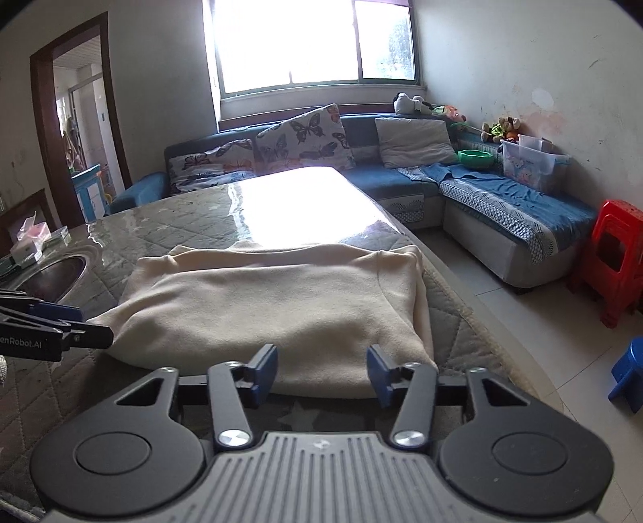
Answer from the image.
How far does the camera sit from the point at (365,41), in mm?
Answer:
2227 mm
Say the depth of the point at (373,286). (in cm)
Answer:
20.8 cm
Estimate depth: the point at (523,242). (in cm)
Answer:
107.9 cm
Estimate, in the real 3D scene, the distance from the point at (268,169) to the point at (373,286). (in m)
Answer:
1.862 m
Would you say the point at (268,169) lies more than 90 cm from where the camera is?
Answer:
Yes
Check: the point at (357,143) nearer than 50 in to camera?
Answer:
No
